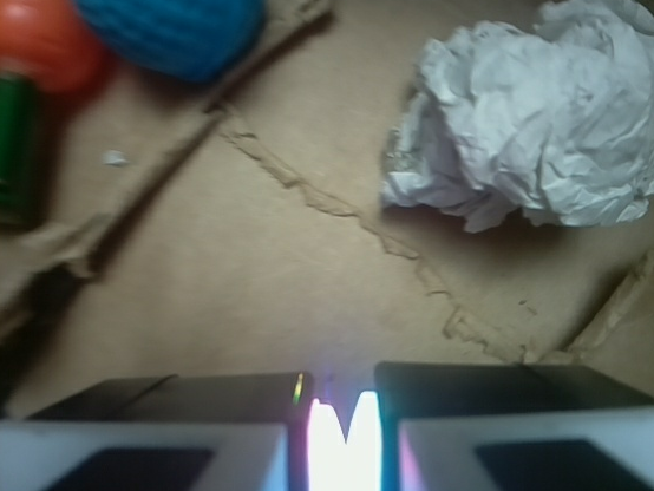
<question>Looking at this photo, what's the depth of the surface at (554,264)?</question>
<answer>9.1 cm</answer>
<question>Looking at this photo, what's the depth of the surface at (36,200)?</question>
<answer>9.4 cm</answer>
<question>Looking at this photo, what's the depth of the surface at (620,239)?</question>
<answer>9.0 cm</answer>
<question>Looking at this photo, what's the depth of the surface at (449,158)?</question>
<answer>6.7 cm</answer>
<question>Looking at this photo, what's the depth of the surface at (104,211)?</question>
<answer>8.4 cm</answer>
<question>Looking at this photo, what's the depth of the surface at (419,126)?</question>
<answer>7.7 cm</answer>
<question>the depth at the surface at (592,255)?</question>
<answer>9.1 cm</answer>
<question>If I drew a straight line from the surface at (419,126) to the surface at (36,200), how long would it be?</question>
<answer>9.3 cm</answer>
